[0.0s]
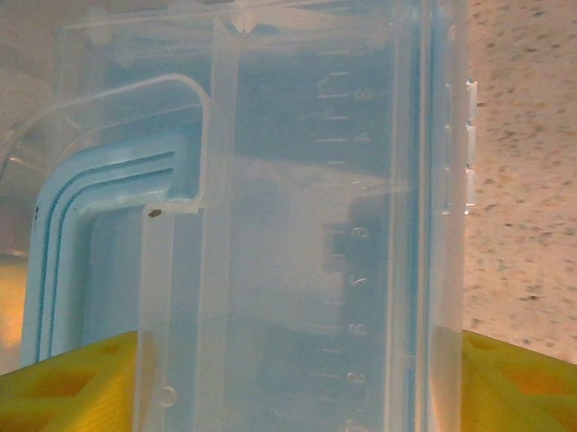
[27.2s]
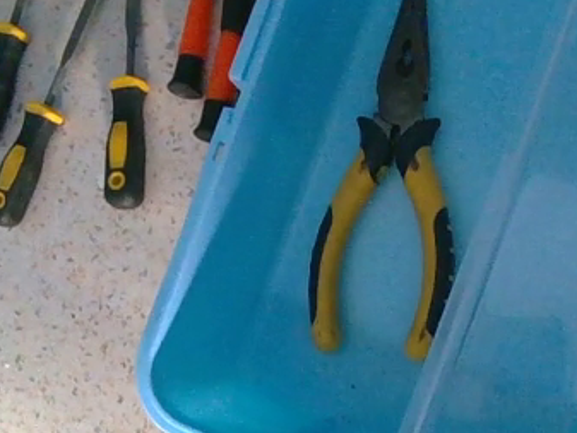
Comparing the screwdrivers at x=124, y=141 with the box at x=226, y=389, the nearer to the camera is the box.
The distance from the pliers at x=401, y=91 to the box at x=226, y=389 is 140 mm.
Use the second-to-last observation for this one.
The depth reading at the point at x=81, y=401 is 64 mm.
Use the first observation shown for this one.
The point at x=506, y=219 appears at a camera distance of 167 mm.
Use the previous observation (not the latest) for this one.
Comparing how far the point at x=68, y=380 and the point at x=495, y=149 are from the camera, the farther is the point at x=495, y=149.
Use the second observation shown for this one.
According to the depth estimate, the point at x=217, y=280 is 250 mm from the camera.
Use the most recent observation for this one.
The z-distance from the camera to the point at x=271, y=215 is 278 mm.
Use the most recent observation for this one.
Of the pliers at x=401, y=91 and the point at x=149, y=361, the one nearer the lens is the point at x=149, y=361.
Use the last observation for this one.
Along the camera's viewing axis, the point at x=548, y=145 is 263 mm out.
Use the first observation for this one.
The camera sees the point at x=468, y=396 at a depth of 78 mm.
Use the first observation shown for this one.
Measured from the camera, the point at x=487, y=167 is 173 mm away.
